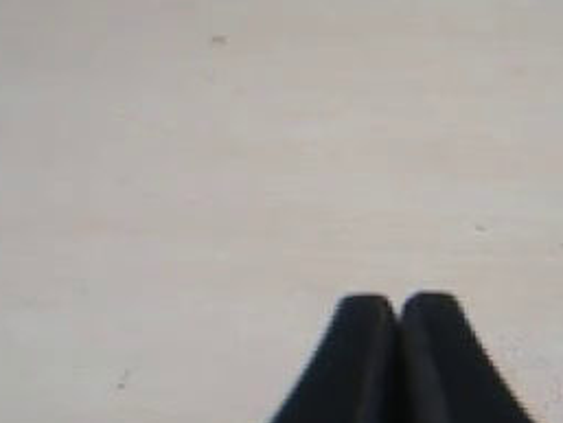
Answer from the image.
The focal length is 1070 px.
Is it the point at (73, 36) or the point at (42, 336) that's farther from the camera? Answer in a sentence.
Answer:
The point at (73, 36) is farther.
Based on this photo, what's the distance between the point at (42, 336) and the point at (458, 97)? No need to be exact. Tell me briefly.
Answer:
Just about 22 cm.
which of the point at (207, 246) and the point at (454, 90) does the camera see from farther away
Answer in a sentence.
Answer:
That would be the point at (454, 90).
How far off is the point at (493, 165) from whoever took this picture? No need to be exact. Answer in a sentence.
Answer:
The depth is 46 cm.
